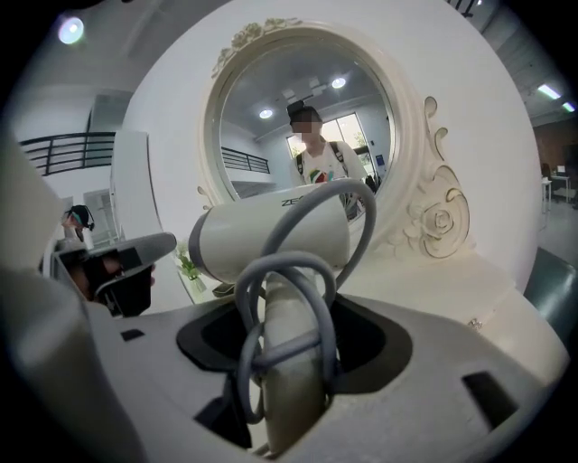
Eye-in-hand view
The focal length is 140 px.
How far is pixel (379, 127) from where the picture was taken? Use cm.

306.6 cm

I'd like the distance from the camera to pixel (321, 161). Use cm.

73.1 cm

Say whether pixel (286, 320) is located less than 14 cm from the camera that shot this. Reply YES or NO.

YES

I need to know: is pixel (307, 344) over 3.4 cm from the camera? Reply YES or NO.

YES

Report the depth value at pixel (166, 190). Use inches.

18.0 in

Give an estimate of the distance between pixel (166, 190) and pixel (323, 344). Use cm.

71.6 cm

